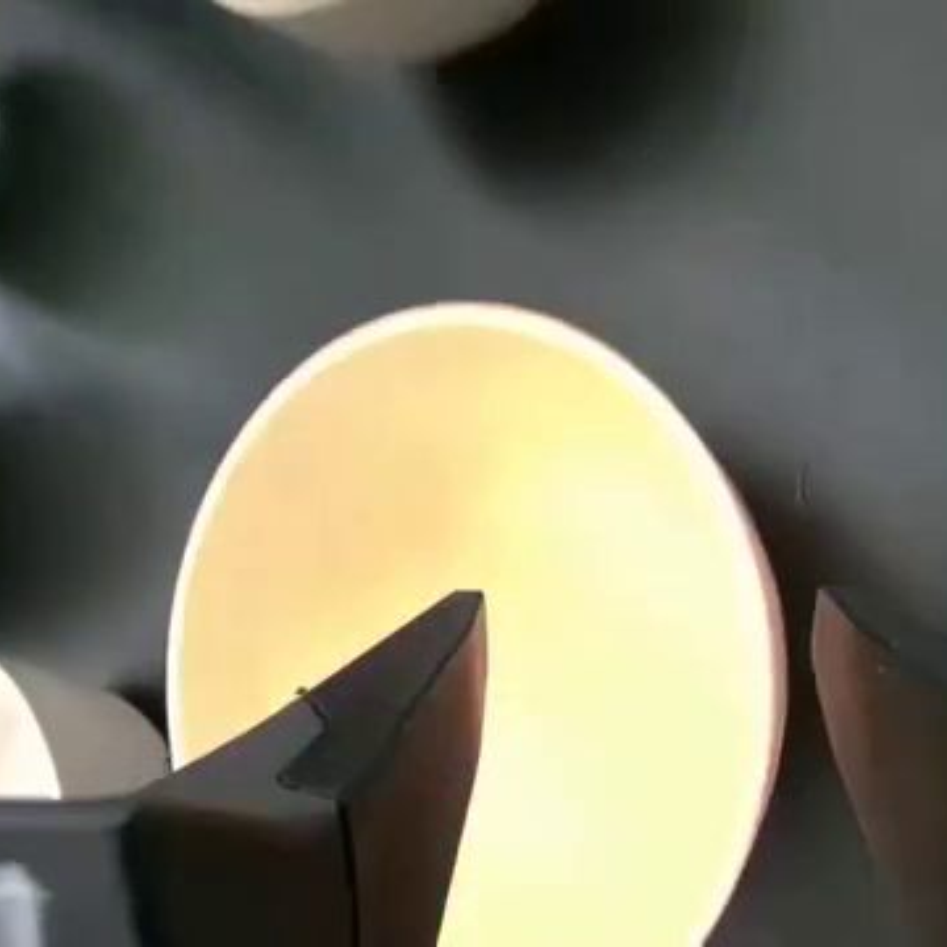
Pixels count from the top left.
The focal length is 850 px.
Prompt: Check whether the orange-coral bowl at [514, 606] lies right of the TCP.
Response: No

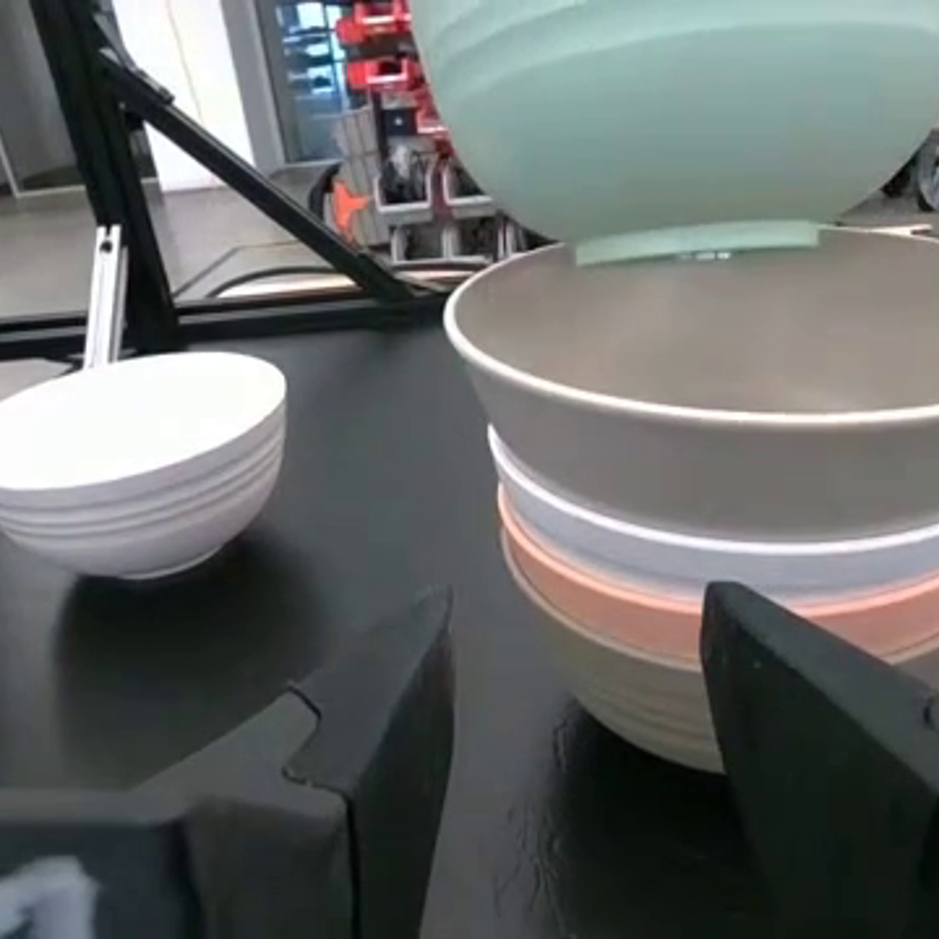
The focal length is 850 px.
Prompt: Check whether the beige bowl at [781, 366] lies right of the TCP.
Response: Yes

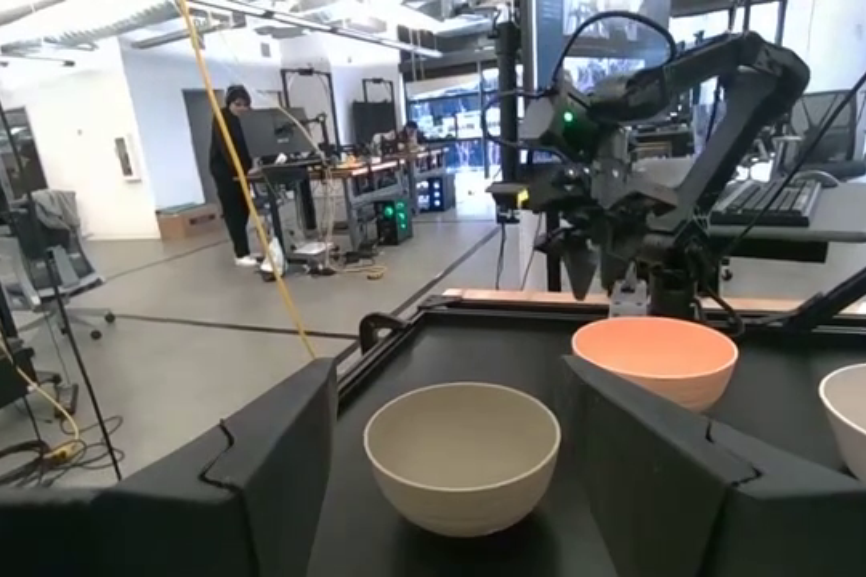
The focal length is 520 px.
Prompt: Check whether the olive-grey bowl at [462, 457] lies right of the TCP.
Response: Yes

